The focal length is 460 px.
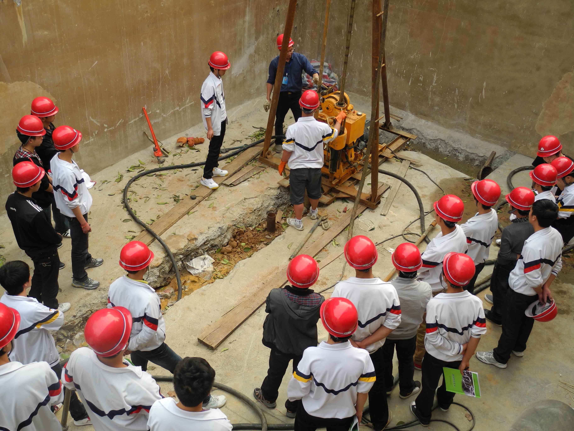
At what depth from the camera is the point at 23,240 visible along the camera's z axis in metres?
5.02

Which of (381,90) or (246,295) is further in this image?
(381,90)

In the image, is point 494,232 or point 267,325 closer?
point 267,325

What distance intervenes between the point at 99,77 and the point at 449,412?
7102 mm

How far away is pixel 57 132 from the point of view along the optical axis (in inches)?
207

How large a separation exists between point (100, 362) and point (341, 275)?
4213mm

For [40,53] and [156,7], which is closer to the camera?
[40,53]

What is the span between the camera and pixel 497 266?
5535 mm

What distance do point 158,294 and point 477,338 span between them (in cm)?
431

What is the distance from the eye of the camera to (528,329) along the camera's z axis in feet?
17.3

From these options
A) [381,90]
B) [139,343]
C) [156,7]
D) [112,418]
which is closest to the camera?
[112,418]

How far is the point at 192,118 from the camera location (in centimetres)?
980

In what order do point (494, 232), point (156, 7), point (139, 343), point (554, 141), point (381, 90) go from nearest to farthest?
1. point (139, 343)
2. point (494, 232)
3. point (554, 141)
4. point (156, 7)
5. point (381, 90)

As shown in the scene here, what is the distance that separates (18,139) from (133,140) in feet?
7.17

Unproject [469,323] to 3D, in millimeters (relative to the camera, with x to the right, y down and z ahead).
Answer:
(1585, 935, 4020)

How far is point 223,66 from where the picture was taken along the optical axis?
24.0 ft

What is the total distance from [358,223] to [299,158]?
159 centimetres

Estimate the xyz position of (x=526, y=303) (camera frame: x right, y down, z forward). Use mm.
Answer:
(2584, 949, 5000)

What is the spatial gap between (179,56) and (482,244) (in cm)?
661

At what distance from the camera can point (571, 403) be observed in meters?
5.01

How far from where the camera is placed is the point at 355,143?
818cm

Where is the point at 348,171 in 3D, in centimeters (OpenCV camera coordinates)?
(113, -80, 852)

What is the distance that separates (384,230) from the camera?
25.4ft
